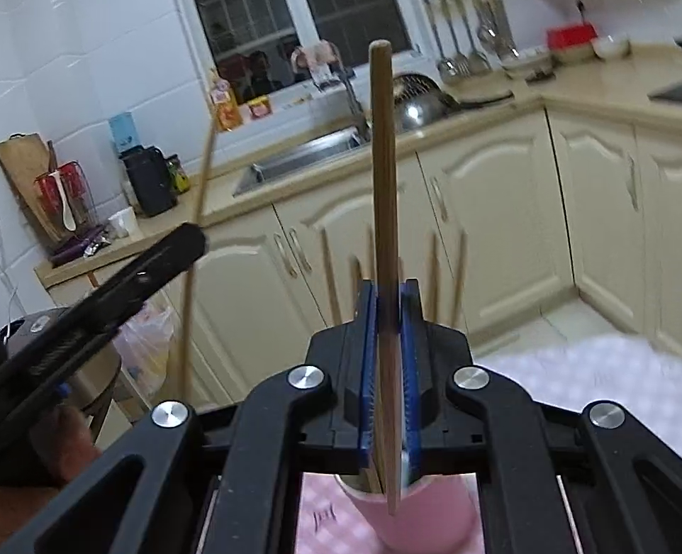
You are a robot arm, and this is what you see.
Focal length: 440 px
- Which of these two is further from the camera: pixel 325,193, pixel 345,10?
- pixel 345,10
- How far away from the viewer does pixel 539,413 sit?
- 0.07 meters
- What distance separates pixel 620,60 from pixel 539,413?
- 1.68 meters
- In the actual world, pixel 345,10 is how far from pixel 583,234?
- 1.27 meters
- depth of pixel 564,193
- 1.24 meters
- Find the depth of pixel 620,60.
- 1.20 meters
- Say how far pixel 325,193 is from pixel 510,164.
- 0.56 meters
